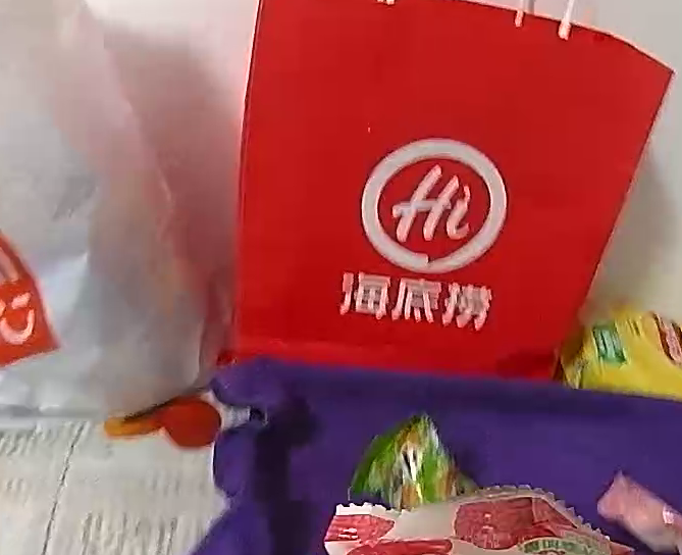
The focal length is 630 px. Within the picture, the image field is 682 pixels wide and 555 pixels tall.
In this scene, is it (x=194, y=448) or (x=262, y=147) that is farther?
(x=194, y=448)

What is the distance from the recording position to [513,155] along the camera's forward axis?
1.143ft

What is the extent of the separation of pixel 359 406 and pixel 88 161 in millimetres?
238

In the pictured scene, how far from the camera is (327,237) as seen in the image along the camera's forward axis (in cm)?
37.8

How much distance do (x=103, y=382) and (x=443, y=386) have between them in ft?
0.74

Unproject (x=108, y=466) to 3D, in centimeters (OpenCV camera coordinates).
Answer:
(-15.2, 10.9, 37.0)

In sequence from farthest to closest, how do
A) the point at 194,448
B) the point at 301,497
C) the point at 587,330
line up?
the point at 587,330
the point at 194,448
the point at 301,497

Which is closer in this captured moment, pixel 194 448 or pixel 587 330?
pixel 194 448

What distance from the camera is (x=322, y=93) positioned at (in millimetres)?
330

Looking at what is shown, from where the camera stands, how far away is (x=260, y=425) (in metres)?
0.35

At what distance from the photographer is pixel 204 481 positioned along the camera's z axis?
370mm

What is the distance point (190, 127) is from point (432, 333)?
8.94 inches

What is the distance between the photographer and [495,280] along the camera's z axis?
1.285 ft

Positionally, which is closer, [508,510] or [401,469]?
[508,510]

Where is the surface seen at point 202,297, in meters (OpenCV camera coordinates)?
(-0.095, 0.010, 0.426)

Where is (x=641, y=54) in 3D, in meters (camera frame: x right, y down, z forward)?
(0.166, -0.143, 0.330)

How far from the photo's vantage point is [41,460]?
36.9cm

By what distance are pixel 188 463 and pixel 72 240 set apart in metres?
0.16

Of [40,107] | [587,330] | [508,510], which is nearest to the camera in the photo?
[508,510]

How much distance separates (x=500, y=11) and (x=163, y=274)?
27.2 centimetres

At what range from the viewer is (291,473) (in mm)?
373

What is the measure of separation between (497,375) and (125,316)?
9.90 inches

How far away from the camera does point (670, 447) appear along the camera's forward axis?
0.40 metres
